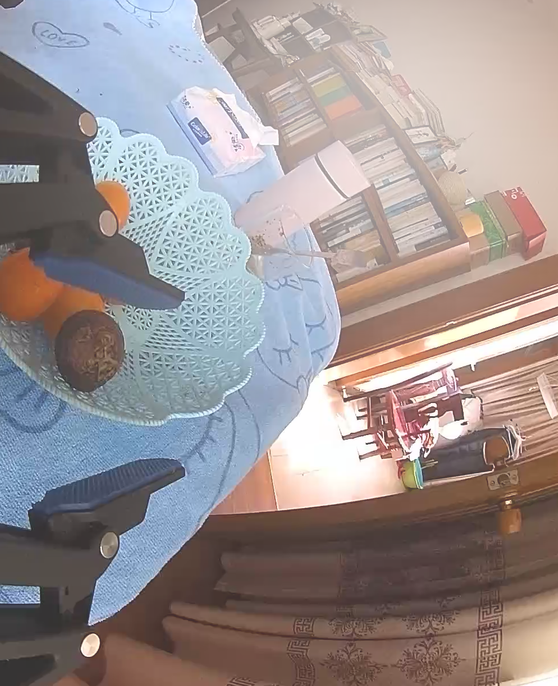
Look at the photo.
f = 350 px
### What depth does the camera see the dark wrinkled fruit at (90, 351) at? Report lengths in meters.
0.15

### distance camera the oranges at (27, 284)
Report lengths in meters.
0.13

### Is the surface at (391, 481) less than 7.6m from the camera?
Yes

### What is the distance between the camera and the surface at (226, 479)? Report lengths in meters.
0.22

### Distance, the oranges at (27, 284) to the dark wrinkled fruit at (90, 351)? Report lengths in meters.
0.04

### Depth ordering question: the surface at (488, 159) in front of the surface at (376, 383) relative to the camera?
Yes

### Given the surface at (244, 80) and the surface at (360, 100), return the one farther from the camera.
surface at (244, 80)

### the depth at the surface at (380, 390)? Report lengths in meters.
2.80

